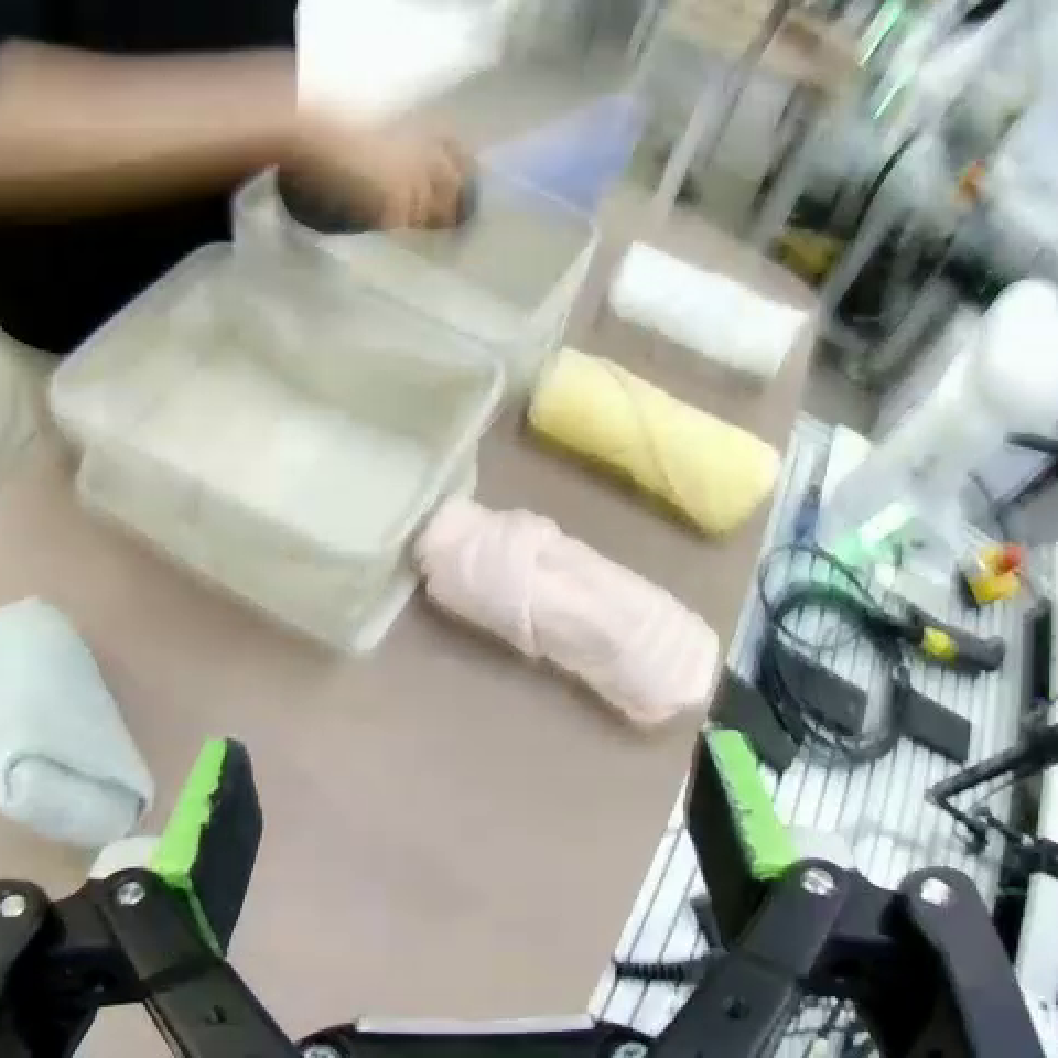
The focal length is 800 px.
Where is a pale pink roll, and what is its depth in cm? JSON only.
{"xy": [527, 583], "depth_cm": 55.6}
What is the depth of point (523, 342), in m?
0.625
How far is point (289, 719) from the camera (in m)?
0.546
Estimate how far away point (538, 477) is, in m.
0.709
